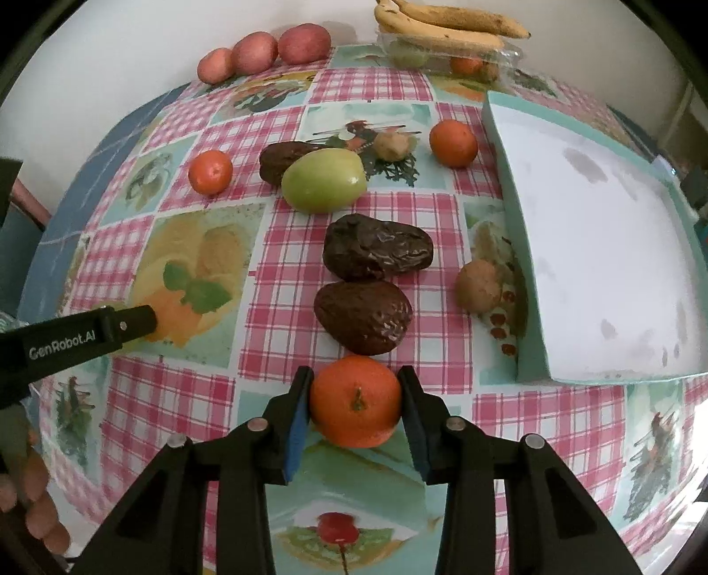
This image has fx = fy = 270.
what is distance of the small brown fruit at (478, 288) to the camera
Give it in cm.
The depth is 11.7 cm.

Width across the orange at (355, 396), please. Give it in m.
About 0.035 m, judging by the image.

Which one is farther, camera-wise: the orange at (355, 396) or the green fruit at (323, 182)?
The green fruit is the farther one.

